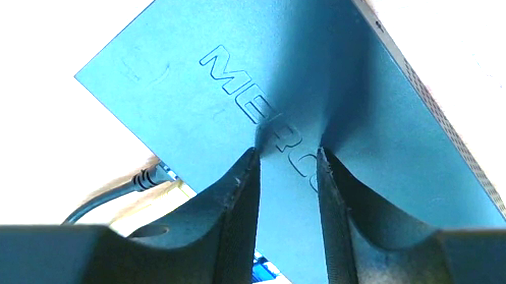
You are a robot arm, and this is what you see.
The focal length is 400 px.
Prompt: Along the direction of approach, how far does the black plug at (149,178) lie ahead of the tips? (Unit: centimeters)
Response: 1.1 cm

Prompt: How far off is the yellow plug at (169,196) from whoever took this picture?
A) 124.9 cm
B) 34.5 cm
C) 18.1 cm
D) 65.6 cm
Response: C

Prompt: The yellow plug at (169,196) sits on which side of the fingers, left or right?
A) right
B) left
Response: B

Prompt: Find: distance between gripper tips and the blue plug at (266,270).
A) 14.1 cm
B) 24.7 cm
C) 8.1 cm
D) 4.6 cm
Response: C

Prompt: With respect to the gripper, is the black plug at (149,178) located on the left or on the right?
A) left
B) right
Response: A

